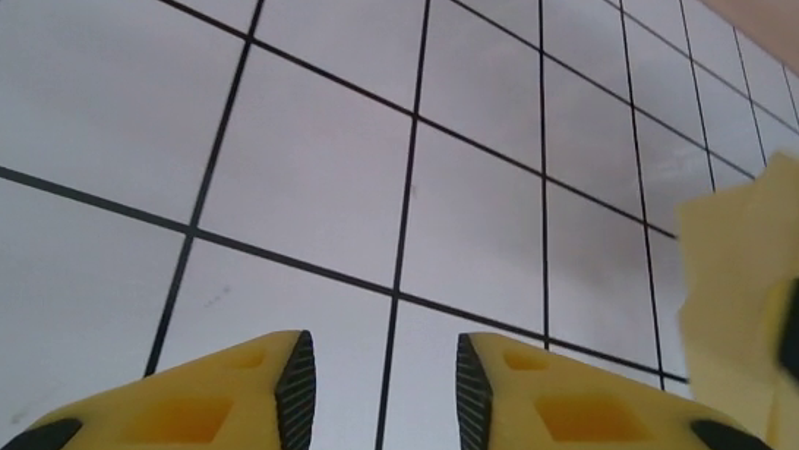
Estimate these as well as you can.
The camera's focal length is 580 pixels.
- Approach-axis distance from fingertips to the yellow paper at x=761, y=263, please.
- approx. 0.118 metres
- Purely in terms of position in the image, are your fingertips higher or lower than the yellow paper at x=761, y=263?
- lower
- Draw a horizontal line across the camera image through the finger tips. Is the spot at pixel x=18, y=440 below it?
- yep
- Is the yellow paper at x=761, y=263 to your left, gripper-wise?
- nope
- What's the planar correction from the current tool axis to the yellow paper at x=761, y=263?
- 0.153 metres to the right and 0.072 metres down
